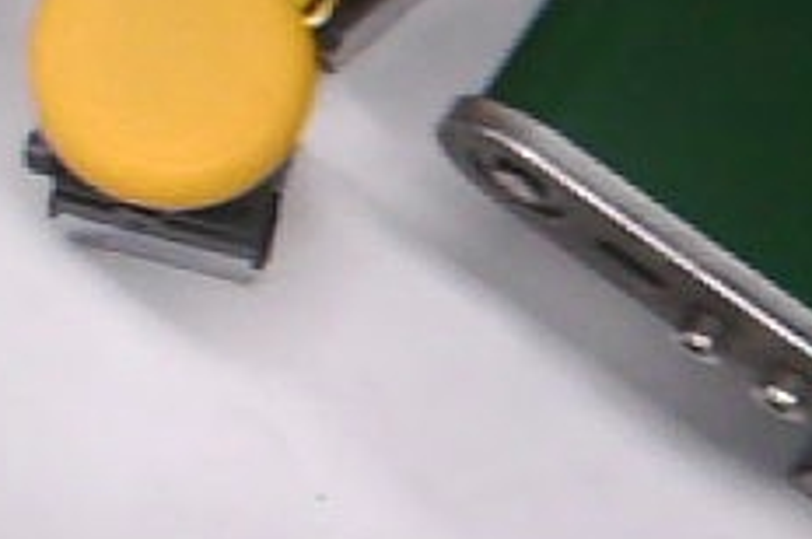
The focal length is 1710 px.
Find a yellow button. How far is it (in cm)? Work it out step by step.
Position in the image: (176, 68)
Edges: (33, 66), (316, 66)
Span in the image = 316 - 33 = 283 px
Actual span ≈ 3.7 cm
Distance from the camera = focal length · actual span / span in the image = 1710 · 3.7 / 283 = 22.4 cm
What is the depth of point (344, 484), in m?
0.293
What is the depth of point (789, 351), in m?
0.234
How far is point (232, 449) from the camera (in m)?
0.292
